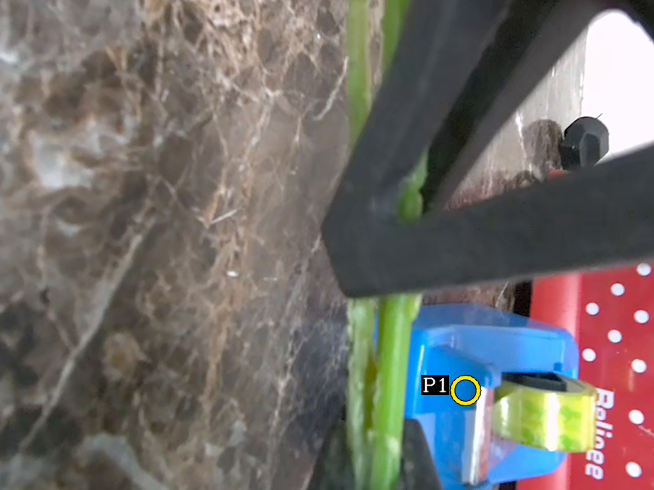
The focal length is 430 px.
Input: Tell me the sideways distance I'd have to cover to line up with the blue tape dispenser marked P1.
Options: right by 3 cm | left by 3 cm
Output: right by 3 cm
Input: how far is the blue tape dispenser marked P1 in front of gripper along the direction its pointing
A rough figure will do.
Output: 3 cm
